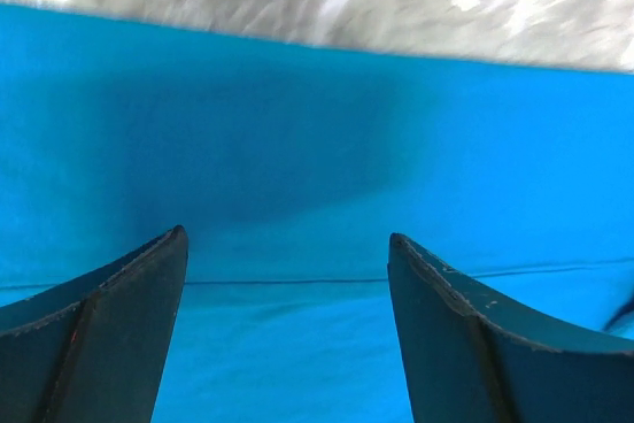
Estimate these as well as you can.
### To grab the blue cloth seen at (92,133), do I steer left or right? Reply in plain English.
Confirmed: left.

